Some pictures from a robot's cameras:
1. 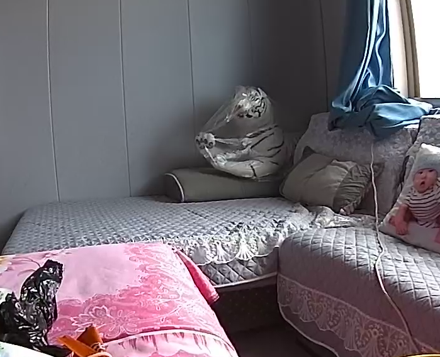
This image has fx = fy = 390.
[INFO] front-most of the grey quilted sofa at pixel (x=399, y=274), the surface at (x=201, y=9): grey quilted sofa at pixel (x=399, y=274)
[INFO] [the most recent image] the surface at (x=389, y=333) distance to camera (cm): 80
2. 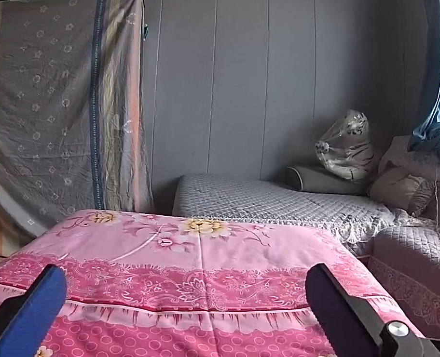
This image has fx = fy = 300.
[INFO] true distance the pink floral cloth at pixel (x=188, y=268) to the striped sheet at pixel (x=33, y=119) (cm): 139
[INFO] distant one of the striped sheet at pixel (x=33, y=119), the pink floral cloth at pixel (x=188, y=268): striped sheet
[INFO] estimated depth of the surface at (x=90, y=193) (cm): 150
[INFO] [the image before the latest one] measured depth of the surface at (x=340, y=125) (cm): 189
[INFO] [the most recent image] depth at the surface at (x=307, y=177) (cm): 195
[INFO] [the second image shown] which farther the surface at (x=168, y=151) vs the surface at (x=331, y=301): surface at (x=168, y=151)
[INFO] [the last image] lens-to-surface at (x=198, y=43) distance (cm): 195
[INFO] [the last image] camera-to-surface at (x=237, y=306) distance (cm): 41
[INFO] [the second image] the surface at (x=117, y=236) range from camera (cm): 62
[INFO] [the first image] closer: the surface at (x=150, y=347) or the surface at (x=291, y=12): surface at (x=150, y=347)
